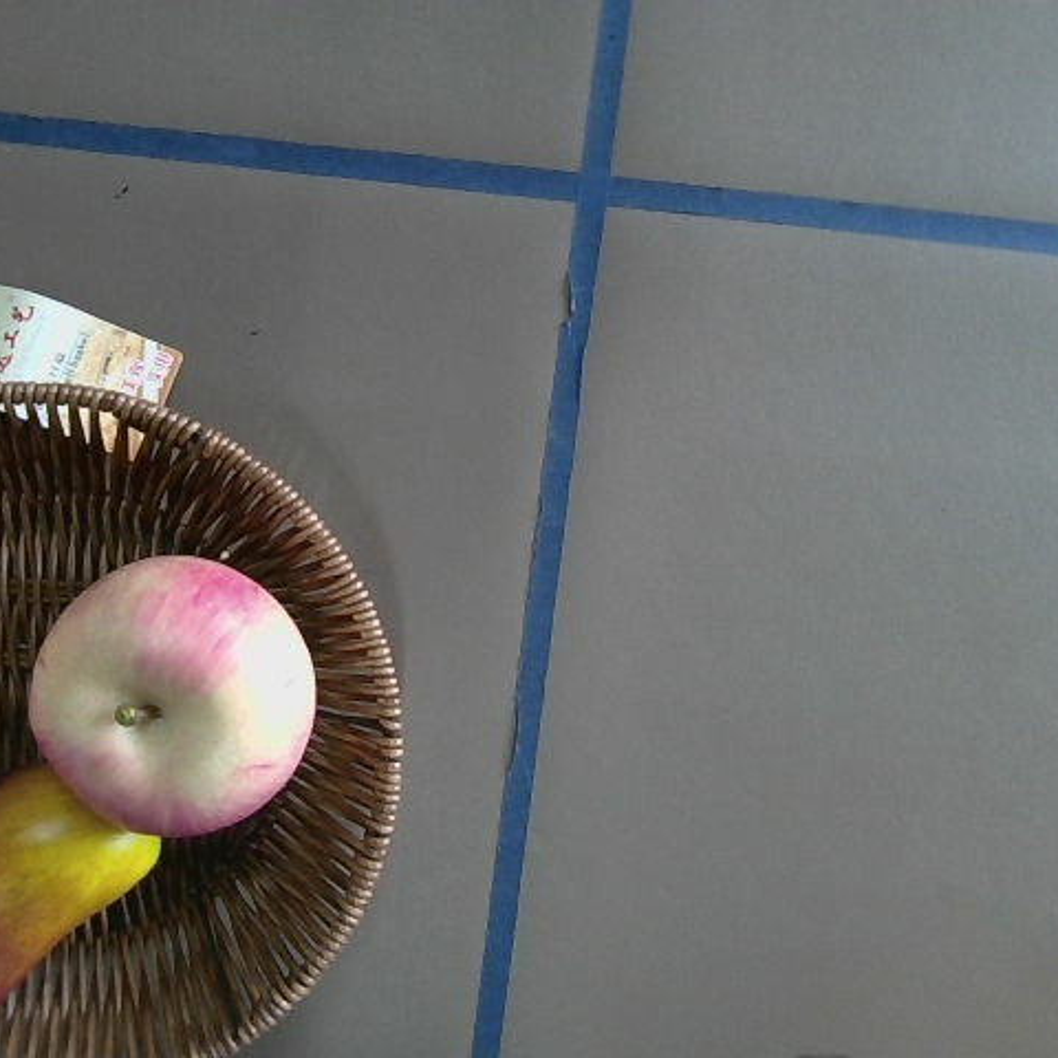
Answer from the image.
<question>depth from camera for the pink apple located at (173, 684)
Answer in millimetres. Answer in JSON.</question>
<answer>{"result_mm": 276}</answer>
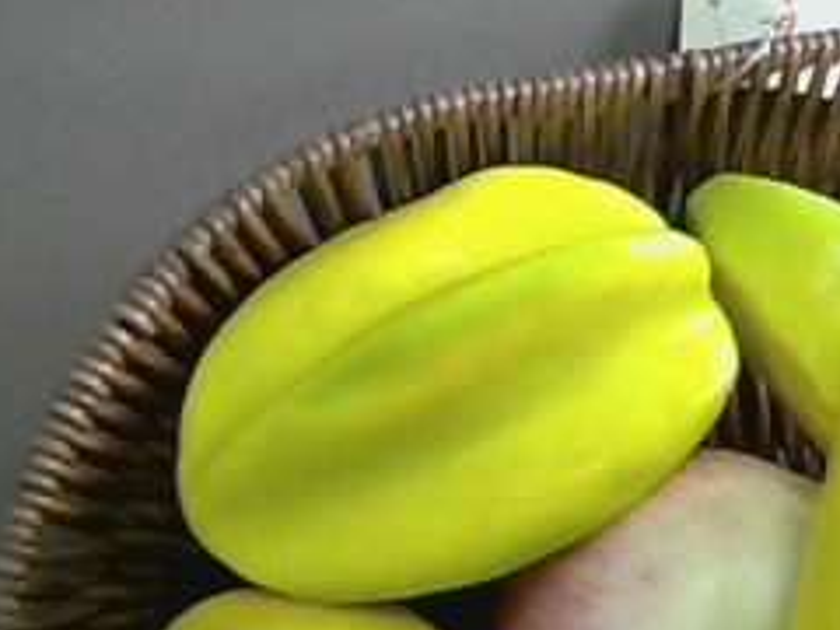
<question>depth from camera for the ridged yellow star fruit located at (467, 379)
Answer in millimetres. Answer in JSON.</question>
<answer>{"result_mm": 270}</answer>
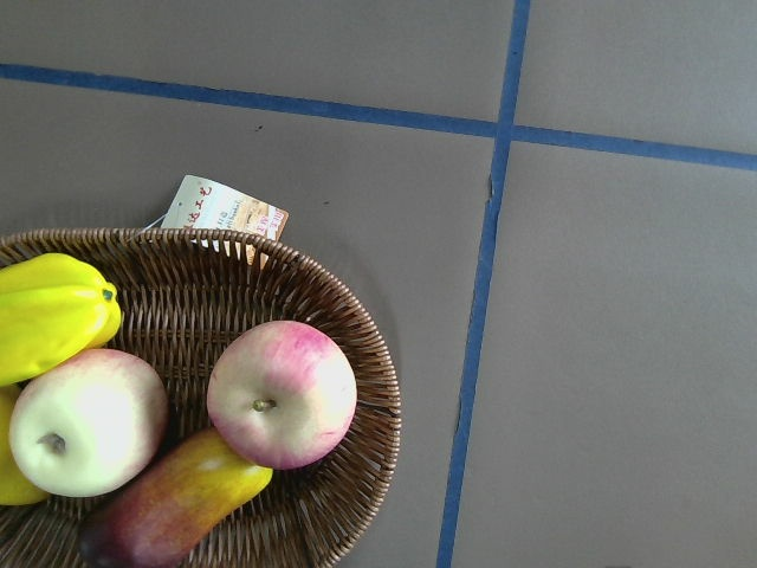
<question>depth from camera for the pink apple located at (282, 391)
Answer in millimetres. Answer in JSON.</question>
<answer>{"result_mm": 283}</answer>
